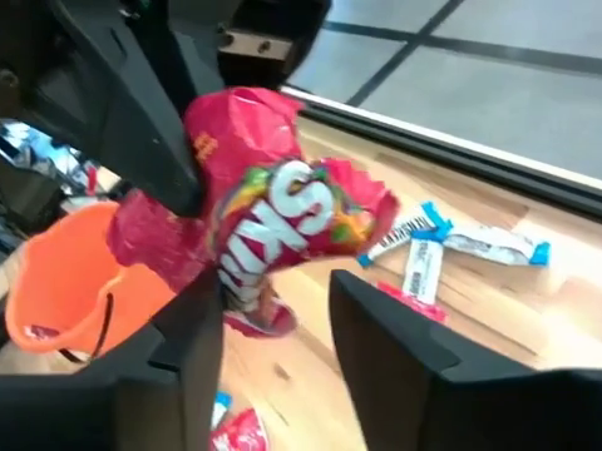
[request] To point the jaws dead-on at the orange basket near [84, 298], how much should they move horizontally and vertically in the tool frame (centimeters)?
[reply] left by 21.2 centimeters, then down by 20.5 centimeters
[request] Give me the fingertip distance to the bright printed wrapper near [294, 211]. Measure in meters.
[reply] 0.030 meters
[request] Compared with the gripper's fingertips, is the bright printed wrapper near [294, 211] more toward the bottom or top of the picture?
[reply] top
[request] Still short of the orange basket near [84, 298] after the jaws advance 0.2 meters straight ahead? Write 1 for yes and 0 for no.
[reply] 1
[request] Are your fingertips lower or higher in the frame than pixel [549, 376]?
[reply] higher
